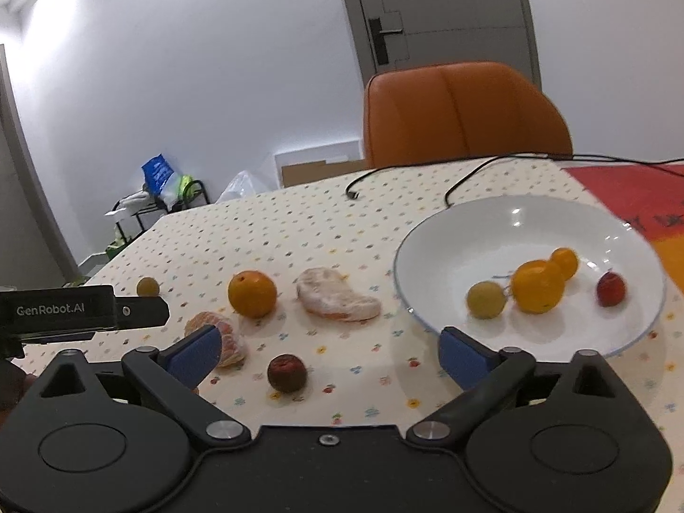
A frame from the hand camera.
Q1. I'm about to grab the dark red fruit at pixel (287, 373). How wide is it? Give it in m. Roughly is fine. Number only.
A1. 0.03

Q2. which is deeper the small green-brown fruit at pixel (148, 285) or the dark red fruit at pixel (287, 373)
A2. small green-brown fruit

